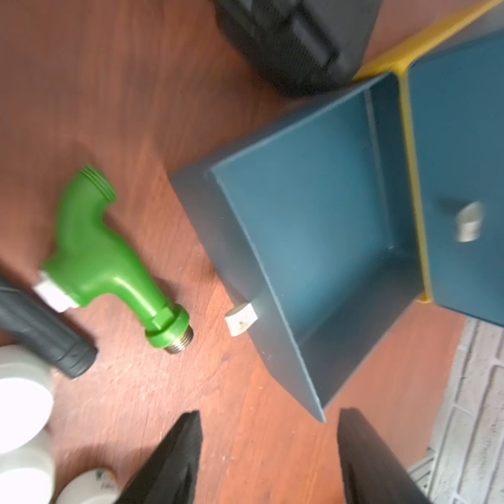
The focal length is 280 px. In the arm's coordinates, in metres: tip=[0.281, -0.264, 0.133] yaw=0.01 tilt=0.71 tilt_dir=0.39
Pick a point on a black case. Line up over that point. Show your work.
Black case: at (302, 40)
Where the gripper would land: (168, 315)
Gap right in the image ≈ 0.061 m
Gap up in the image ≈ 0.139 m
Image right, in the arm's axes = (cos(yaw), sin(yaw)) = (cos(0.01), sin(0.01)) = (1.000, 0.010)
Image up, in the arm's axes = (-sin(yaw), cos(yaw)) = (-0.010, 1.000)
Move = gap right · image right + gap up · image up = 0.061 · (1.000, 0.010) + 0.139 · (-0.010, 1.000) = (0.060, 0.140) m
Target = tip + move = (0.281, -0.264) + (0.060, 0.140) = (0.341, -0.124) m
Distance to move = √(0.060² + 0.140²) = 0.152 m
Lined up before moving (within 0.02 m)? 0.152 ≥ 0.02, so no
